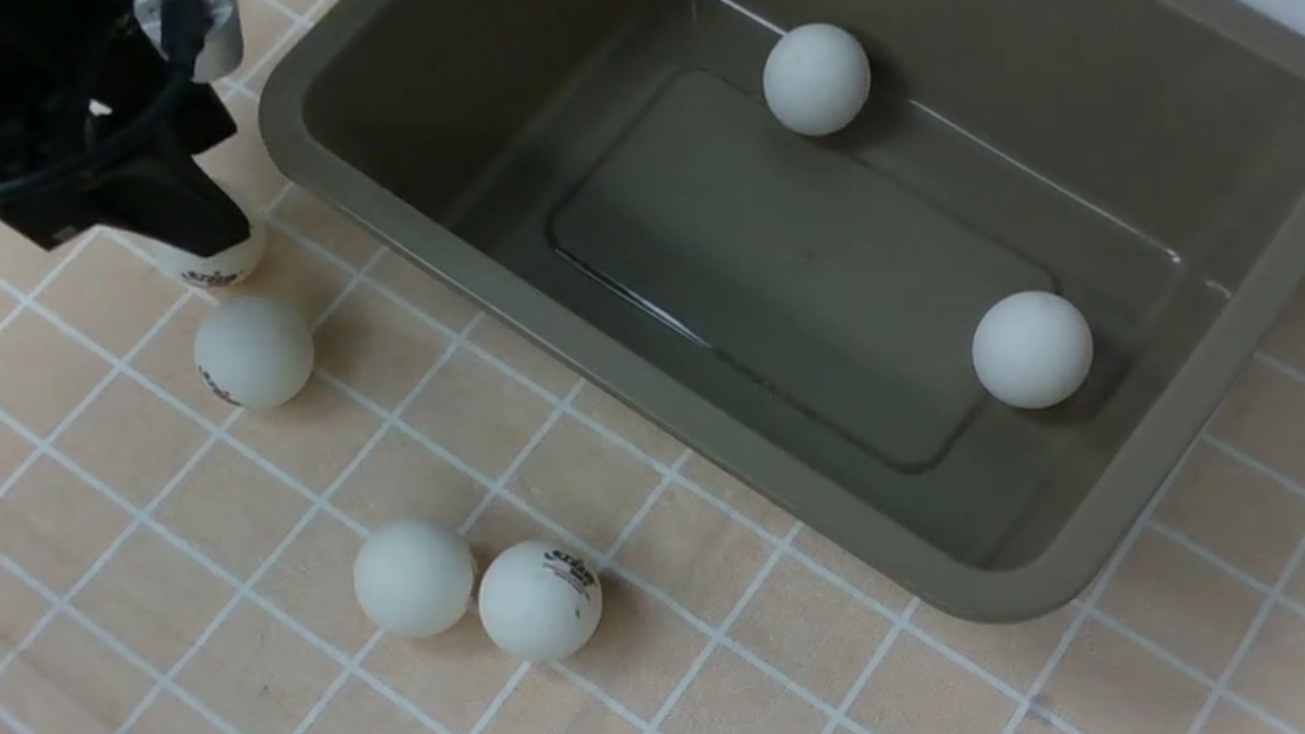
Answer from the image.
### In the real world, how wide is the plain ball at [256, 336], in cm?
The plain ball at [256, 336] is roughly 4.0 centimetres across.

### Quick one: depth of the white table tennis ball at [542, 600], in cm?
In this image, the depth of the white table tennis ball at [542, 600] is roughly 47.3 centimetres.

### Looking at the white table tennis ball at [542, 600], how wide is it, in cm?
The white table tennis ball at [542, 600] measures 3.9 centimetres across.

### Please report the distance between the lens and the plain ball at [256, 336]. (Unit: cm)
The plain ball at [256, 336] has a depth from the camera of 51.4 centimetres.

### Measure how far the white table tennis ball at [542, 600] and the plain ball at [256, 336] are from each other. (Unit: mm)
The Euclidean distance from the white table tennis ball at [542, 600] to the plain ball at [256, 336] measures 140 millimetres.

